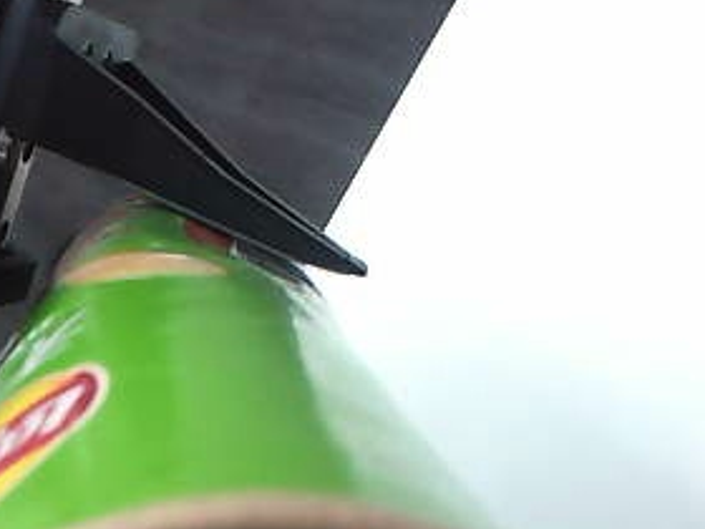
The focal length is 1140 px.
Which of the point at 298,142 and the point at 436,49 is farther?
the point at 298,142

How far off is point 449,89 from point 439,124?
21mm

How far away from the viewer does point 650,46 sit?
0.52 meters

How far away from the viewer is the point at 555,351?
0.47 metres

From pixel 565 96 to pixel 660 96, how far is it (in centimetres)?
5.5

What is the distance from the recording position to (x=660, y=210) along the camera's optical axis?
1.541 feet

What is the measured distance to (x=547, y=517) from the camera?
437mm

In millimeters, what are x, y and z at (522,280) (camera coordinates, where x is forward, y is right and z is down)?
(507, 73, 7)

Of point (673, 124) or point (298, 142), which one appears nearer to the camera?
point (673, 124)

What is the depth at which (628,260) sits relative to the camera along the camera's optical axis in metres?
0.47

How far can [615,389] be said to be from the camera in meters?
0.44

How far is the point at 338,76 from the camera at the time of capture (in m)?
2.25

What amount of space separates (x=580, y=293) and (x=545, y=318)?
0.02 metres

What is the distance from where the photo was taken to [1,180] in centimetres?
24.4

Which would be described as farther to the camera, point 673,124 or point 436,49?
point 436,49

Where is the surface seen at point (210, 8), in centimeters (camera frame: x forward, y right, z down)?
(284.9, -35.4, -63.7)

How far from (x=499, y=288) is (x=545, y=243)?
2.8 centimetres

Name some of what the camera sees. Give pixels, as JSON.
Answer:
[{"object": "tub", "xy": [185, 426]}]
